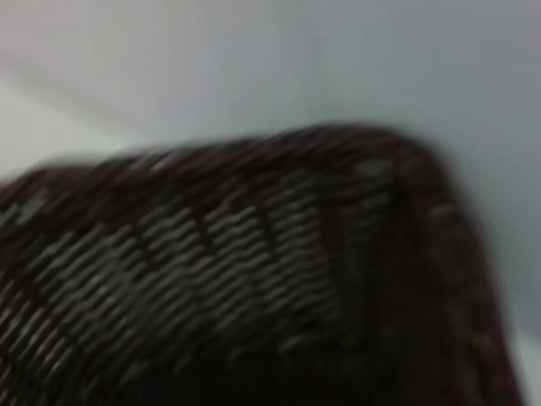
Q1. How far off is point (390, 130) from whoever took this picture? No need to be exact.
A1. About 30 centimetres.

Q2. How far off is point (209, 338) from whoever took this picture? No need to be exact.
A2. About 40 centimetres.

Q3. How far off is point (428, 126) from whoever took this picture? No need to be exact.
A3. About 29 centimetres.

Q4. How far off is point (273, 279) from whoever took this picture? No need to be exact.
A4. About 38 centimetres.

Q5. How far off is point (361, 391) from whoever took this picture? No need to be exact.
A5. About 37 centimetres.

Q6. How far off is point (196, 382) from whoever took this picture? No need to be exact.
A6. About 39 centimetres.

